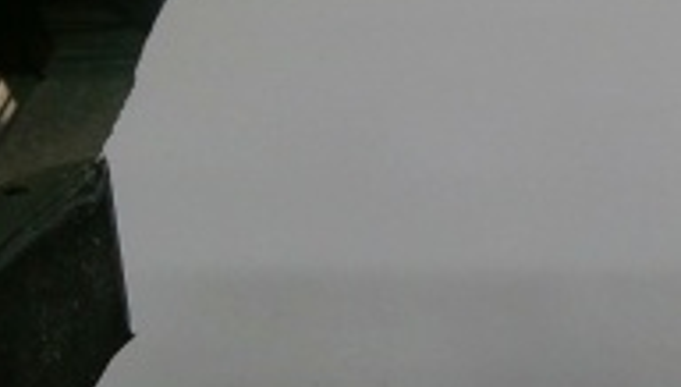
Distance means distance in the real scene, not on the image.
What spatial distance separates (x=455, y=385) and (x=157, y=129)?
103 millimetres

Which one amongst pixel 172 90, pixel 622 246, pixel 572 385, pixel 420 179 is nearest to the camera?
pixel 572 385

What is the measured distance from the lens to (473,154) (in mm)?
184

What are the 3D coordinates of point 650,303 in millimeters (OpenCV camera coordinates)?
(62, 22, 149)

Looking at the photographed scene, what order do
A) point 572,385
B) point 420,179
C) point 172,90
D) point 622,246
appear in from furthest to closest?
point 172,90
point 420,179
point 622,246
point 572,385

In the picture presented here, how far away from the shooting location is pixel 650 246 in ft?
0.521

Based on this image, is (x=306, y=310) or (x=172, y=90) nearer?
(x=306, y=310)

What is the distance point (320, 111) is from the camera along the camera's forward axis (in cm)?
20.0

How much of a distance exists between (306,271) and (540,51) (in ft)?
0.320

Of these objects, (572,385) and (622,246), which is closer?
(572,385)

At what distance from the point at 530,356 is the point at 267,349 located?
0.050 meters

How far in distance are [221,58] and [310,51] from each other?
0.025m

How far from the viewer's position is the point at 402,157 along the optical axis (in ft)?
0.608

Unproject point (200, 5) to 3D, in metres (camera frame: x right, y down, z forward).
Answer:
(-0.043, -0.058, 0.243)

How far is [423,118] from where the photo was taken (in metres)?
0.195

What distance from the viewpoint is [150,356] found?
152 mm

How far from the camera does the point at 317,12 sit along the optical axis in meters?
0.235

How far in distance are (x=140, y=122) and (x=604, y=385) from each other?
131 millimetres

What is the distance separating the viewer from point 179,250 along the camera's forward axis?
0.170m

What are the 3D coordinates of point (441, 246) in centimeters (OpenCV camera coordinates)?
(2.2, 1.1, 16.4)

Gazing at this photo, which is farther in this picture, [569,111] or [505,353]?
[569,111]

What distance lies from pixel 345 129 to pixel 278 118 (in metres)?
0.018

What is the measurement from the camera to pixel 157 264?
6.60 inches
